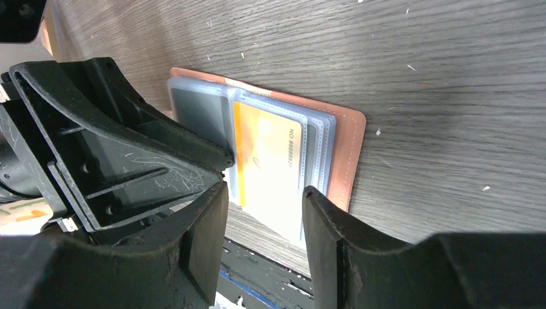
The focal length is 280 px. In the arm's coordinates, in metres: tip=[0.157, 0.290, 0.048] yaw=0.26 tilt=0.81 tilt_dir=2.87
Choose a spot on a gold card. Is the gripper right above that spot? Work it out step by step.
Gold card: at (268, 133)
Where the gripper would land: (294, 171)
Offset right in the picture ~ -0.021 m
Offset up in the picture ~ 0.019 m
Picture right, in the arm's axes = (cos(yaw), sin(yaw)) = (cos(0.26), sin(0.26)) = (0.966, 0.257)
Picture up, in the arm's axes = (-sin(yaw), cos(yaw)) = (-0.257, 0.966)
Move = offset right * picture right + offset up * picture up = -0.021 * (0.966, 0.257) + 0.019 * (-0.257, 0.966) = (-0.025, 0.013) m
Target = tip + move = (0.157, 0.290) + (-0.025, 0.013) = (0.132, 0.303) m
Distance to move = sqrt((-0.025)**2 + 0.013**2) = 0.028 m
Lined up (within 0.02 m)? 0.028 >= 0.02, so no
